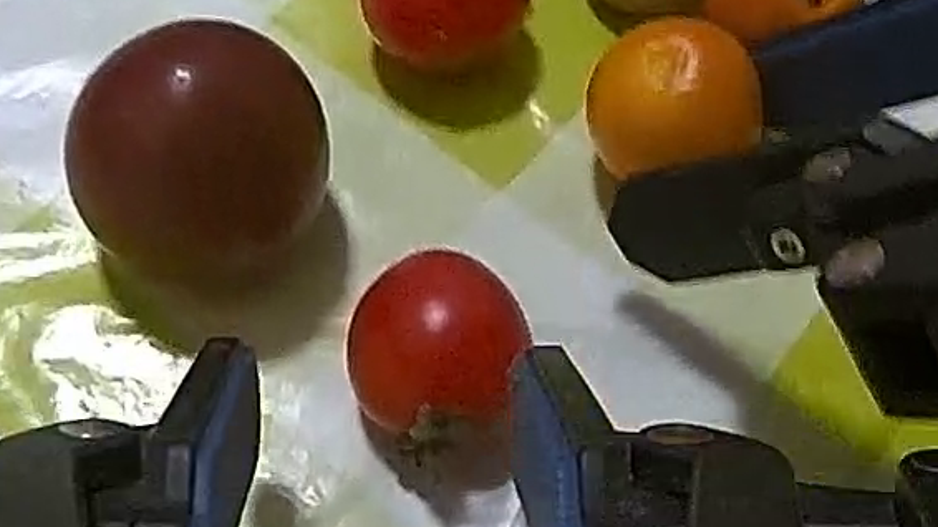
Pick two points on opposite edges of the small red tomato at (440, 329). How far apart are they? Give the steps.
True size: about 3.3 cm
Edges: (411, 461), (458, 252)
Size in pixels = sqrt((458 - 411)^2 + (461 - 252)^2) = 214 px
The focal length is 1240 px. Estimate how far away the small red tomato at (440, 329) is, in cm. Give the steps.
Distance = focal length * true size / size in pixels = 1240 * 3.3 / 214 = 19.1 cm
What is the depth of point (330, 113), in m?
0.227
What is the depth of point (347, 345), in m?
0.185
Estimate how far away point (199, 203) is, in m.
0.184
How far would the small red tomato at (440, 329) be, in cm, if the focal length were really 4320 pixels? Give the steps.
Distance = focal length * true size / size in pixels = 4320 * 3.3 / 214 = 66.6 cm
